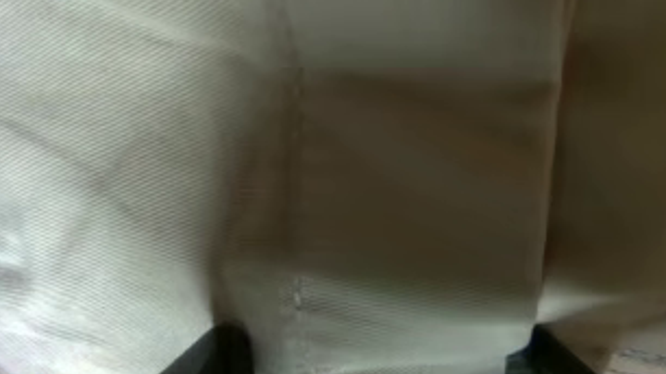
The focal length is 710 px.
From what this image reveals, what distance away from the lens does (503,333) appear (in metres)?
0.091

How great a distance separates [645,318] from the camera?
87 mm

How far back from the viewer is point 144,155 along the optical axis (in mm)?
92

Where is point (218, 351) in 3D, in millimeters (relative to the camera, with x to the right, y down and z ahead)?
(-13, 19, 88)

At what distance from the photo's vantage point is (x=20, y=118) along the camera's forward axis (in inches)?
3.80

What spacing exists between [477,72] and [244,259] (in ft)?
0.134

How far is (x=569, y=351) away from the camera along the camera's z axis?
85 millimetres

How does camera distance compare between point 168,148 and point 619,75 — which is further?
point 168,148

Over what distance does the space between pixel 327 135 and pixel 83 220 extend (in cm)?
4.1

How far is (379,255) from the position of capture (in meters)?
0.088

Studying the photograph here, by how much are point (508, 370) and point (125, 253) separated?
5.5cm

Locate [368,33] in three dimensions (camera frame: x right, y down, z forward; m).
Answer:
(0.004, -0.016, 0.073)

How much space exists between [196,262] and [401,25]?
0.046 m

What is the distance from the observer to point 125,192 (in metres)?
0.097

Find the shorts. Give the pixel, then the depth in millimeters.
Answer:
[384, 46], 74 millimeters

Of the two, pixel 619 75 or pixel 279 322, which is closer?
pixel 619 75

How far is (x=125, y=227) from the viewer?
10.0 centimetres
